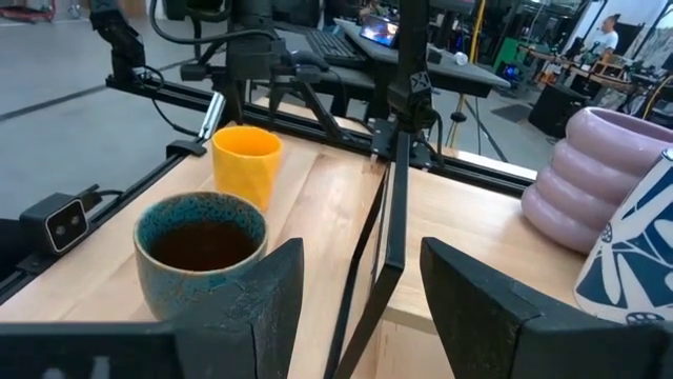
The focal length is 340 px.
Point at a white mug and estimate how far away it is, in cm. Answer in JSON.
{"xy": [625, 282], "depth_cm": 20.2}
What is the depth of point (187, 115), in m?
0.698
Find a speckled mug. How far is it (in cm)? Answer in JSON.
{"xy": [174, 287], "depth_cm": 23.4}
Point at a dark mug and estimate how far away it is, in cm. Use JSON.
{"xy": [200, 232], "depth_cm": 31.3}
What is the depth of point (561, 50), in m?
4.586
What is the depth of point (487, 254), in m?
0.266
